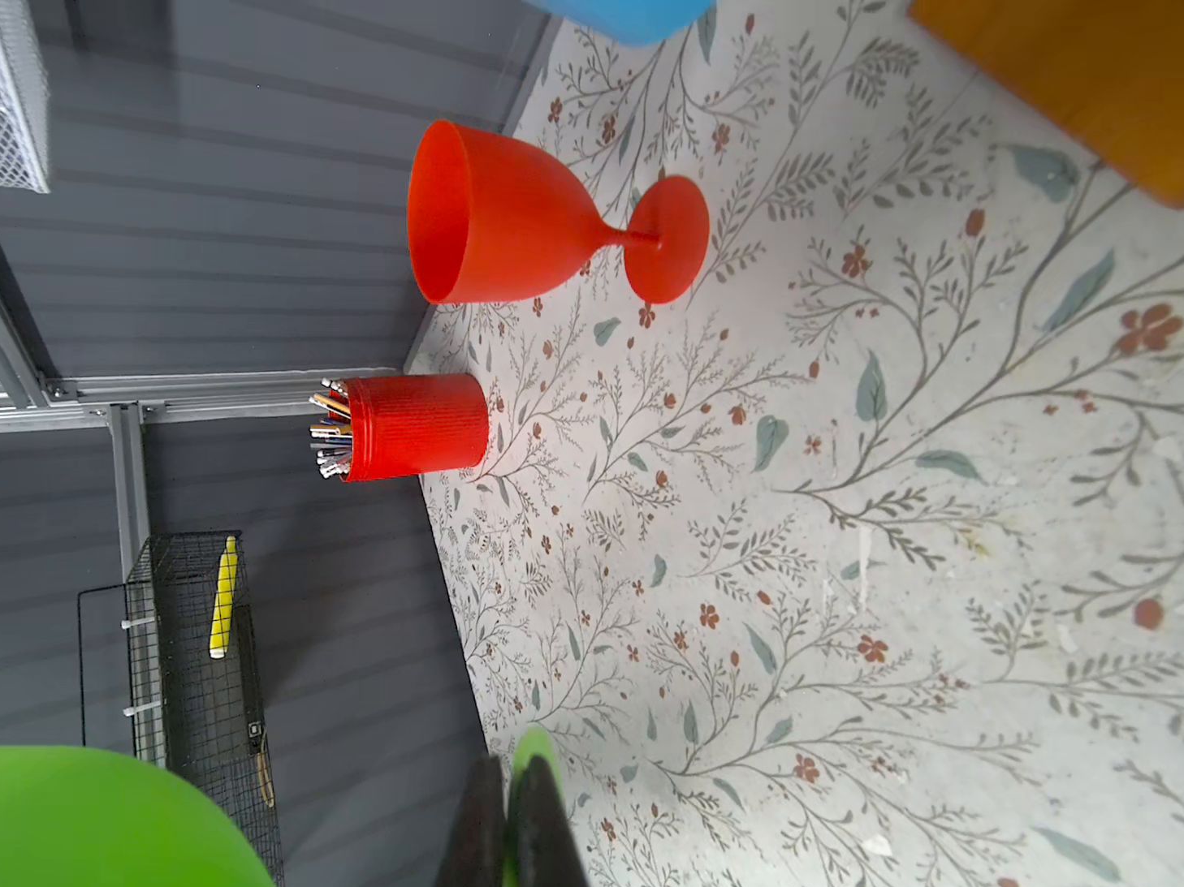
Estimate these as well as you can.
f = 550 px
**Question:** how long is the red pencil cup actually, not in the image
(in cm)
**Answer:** 14.9 centimeters

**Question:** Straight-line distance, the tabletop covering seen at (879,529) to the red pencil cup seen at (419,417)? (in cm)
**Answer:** 42.1 centimeters

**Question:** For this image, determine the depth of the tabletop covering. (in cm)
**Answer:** 27.1 centimeters

